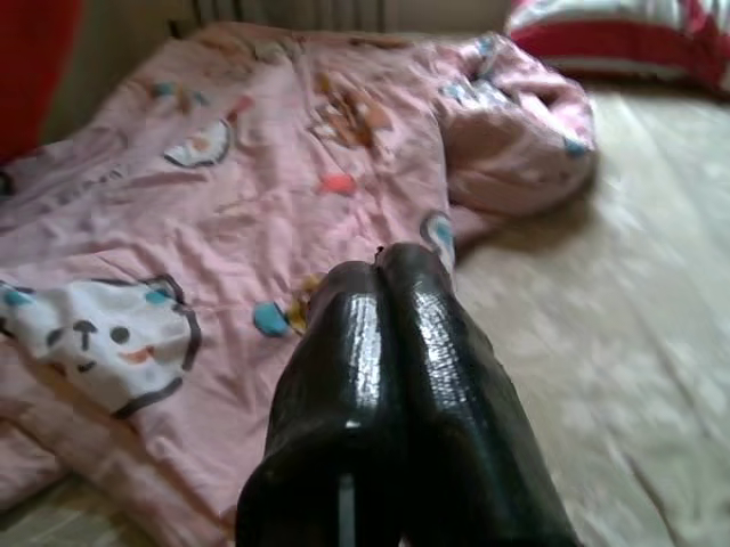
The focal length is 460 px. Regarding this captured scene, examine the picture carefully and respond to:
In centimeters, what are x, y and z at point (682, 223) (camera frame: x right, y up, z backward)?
(42.8, 5.8, -60.8)

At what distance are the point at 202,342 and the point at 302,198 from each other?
235mm

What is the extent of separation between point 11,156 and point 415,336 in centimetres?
86.3

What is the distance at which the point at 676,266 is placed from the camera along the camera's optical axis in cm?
54.5

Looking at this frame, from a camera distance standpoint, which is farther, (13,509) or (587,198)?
(587,198)

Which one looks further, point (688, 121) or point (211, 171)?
point (688, 121)

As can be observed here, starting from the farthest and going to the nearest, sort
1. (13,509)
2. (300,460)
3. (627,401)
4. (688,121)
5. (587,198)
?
(688,121)
(587,198)
(627,401)
(13,509)
(300,460)

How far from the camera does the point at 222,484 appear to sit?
33.4 cm

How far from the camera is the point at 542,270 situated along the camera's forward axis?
0.547 m

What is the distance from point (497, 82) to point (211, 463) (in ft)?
2.833

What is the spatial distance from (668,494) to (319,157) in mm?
601

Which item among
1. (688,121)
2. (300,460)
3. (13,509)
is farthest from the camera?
(688,121)

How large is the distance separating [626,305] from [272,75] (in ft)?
2.524

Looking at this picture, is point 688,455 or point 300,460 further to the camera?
point 688,455

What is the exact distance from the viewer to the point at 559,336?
470mm

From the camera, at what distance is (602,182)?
27.06 inches

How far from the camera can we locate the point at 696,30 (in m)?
0.853

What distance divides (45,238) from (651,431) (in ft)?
2.173

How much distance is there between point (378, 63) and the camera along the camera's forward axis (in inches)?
41.67

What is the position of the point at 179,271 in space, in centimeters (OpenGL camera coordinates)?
(-20.0, -0.5, -49.1)

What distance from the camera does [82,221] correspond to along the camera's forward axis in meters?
0.564

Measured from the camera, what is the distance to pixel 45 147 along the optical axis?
0.751 metres

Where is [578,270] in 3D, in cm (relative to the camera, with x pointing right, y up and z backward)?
(25.8, -0.5, -54.6)
